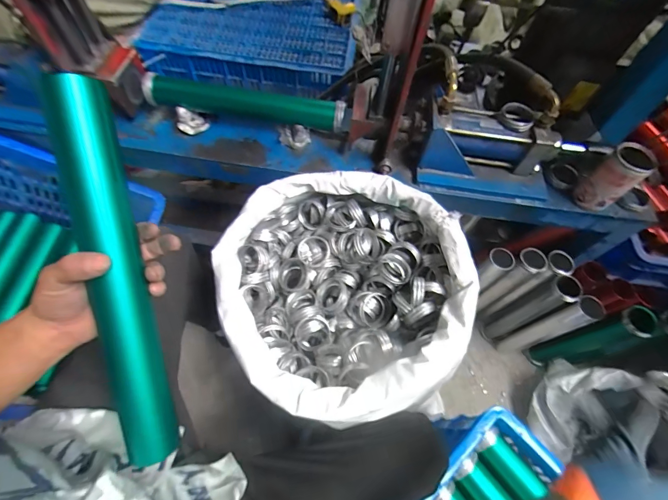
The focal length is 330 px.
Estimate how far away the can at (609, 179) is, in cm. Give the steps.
Edges: (577, 204), (648, 149)
True size ≈ 15.9 cm
Apparent size = √((648 - 577)² + (204 - 149)²) = 90 px
Depth = focal length × true size / apparent size = 330 × 15.9 / 90 = 58.3 cm
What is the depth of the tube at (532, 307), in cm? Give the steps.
Edges: (482, 331), (579, 283)
True size ≈ 28.2 cm
Apparent size = √((579 - 482)² + (331 - 283)²) = 108 px
Depth = focal length × true size / apparent size = 330 × 28.2 / 108 = 86.2 cm
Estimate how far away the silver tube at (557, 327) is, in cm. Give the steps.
Edges: (496, 346), (602, 303)
True size ≈ 28.5 cm
Apparent size = √((602 - 496)² + (346 - 303)²) = 114 px
Depth = focal length × true size / apparent size = 330 × 28.5 / 114 = 82.5 cm
